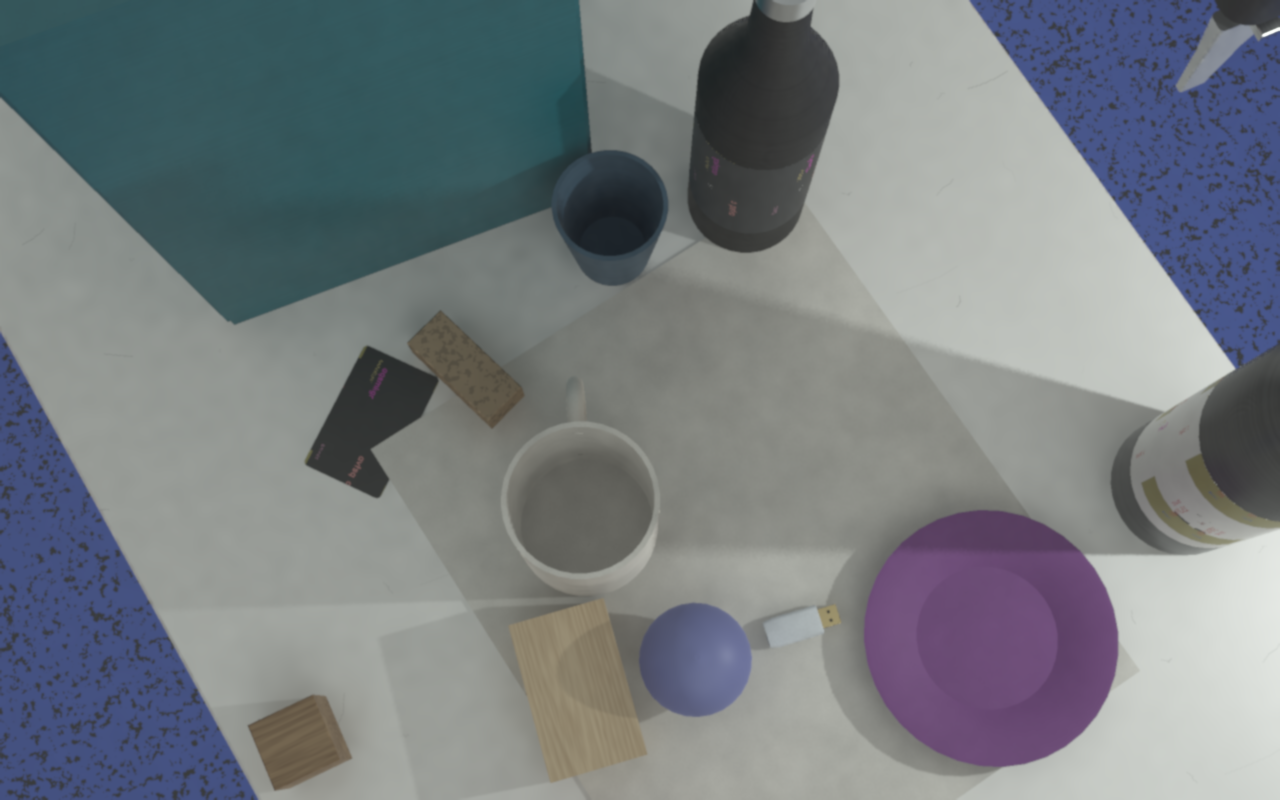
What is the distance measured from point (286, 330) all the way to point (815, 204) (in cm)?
35.2

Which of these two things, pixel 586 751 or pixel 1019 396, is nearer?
pixel 586 751

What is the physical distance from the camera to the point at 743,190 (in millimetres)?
879

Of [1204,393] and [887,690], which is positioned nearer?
[1204,393]

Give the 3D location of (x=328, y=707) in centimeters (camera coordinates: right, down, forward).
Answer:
(-18.8, 18.6, 92.3)

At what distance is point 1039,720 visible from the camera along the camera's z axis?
91.8cm

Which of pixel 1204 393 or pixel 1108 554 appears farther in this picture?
pixel 1108 554

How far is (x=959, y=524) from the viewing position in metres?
0.940

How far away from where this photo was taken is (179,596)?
94.6 cm

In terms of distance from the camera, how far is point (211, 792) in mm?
1658

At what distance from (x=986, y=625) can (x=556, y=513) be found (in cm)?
27.3

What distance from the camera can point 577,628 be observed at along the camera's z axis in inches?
35.70

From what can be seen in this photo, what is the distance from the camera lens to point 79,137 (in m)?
0.682

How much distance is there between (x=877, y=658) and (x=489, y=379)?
29.1 cm

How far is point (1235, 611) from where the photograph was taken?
944mm

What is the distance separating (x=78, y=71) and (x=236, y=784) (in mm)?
1186

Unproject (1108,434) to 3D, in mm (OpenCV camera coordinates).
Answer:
(297, 22, 967)
